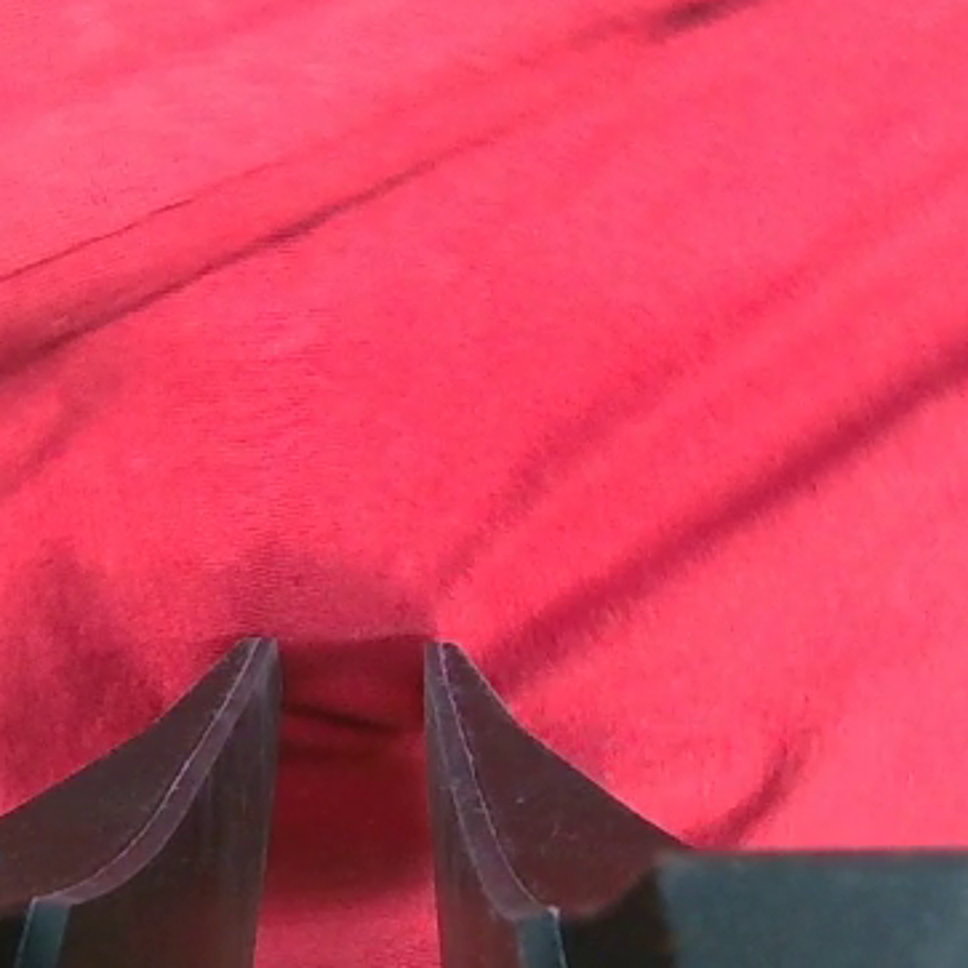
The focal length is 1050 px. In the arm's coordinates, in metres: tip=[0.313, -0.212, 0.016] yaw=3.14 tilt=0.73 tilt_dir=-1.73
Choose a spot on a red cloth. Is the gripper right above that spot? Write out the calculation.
Red cloth: at (678, 297)
Spot straight below the gripper: (345, 667)
Offset right in the image ≈ 0.053 m
Offset up in the image ≈ 0.053 m
Image right, in the arm's axes = (cos(yaw), sin(yaw)) = (cos(3.14), sin(3.14)) = (-1.000, 0.002)
Image up, in the arm's axes = (-sin(yaw), cos(yaw)) = (-0.002, -1.000)
Move = offset right * image right + offset up * image up = 0.053 * (-1.000, 0.002) + 0.053 * (-0.002, -1.000) = (-0.053, -0.053) m
New position = tip + move = (0.313, -0.212) + (-0.053, -0.053) = (0.260, -0.265) m
Length of the move = sqrt((-0.053)^2 + (-0.053)^2) = 0.075 m
Lined up (within 0.02 m)? 0.075 >= 0.02, so no
